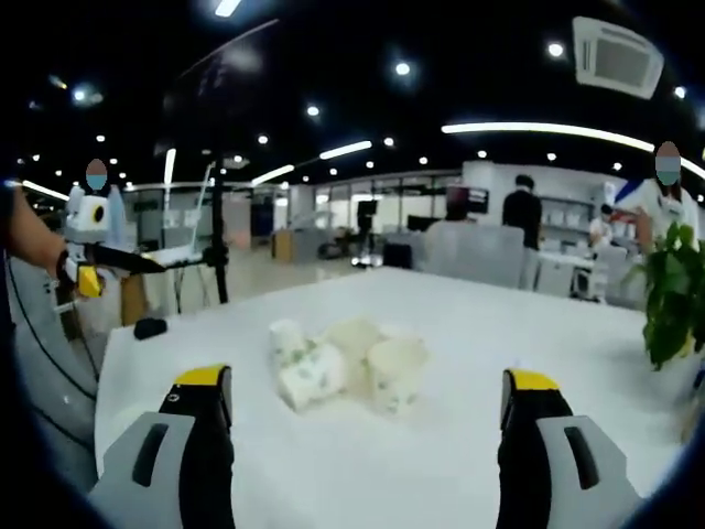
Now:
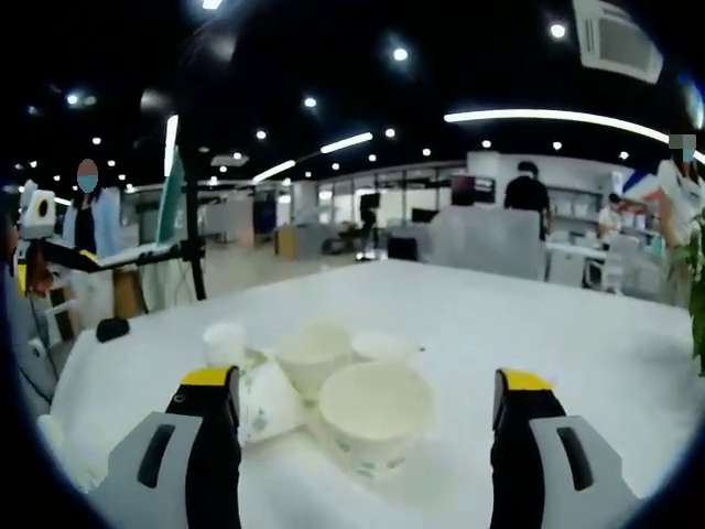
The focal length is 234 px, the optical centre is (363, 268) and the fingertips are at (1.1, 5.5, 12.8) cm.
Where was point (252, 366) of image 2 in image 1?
[310, 349]
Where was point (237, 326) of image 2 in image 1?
[294, 323]
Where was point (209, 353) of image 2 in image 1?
[277, 341]
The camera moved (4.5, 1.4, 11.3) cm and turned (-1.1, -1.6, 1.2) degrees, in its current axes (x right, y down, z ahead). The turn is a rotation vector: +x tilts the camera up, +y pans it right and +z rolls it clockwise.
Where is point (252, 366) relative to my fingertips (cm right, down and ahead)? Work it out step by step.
Same point in image 1: (310, 349)
Lens distortion: too large to triangulate
Depth ≈ 18.9 cm
Right of the camera ≈ -10.5 cm
Down from the camera ≈ 9.3 cm
From the fingertips = (right, down, depth) - fingertips = (-10.5, 9.3, 18.9) - (1.1, 5.5, 12.8) = (-11.6, 3.8, 6.1) cm
If I closed now, would that point be between the fingertips? no
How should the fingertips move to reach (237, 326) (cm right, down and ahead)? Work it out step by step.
Same point in image 1: (294, 323)
Lens distortion: too large to triangulate
Depth ≈ 22.1 cm
Right of the camera ≈ -13.6 cm
Down from the camera ≈ 6.3 cm
From the fingertips = (right, down, depth) - fingertips = (-13.6, 6.3, 22.1) - (1.1, 5.5, 12.8) = (-14.7, 0.8, 9.3) cm
If I closed now, would that point be between the fingertips? no
